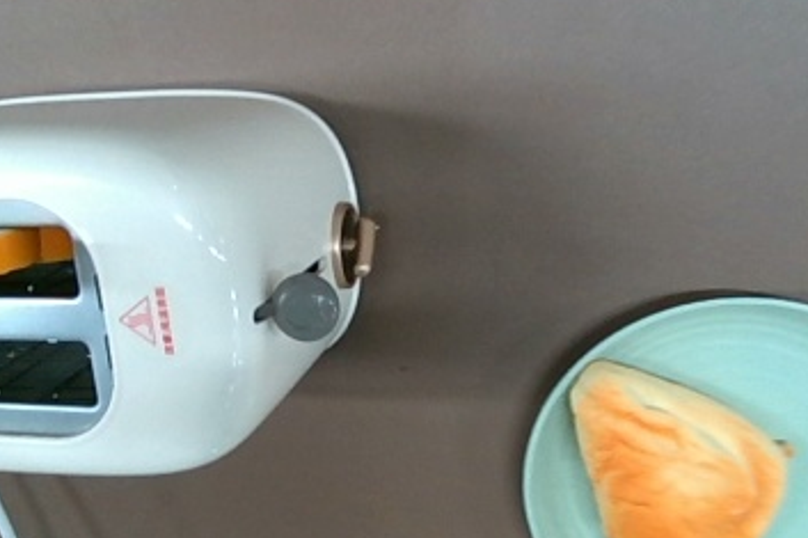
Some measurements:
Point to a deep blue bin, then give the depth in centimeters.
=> I don't see any deep blue bin in this image.
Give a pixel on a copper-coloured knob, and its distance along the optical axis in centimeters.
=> column 355, row 241, 40.4 centimetres
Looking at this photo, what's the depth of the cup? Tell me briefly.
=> I don't see any cup in this image.
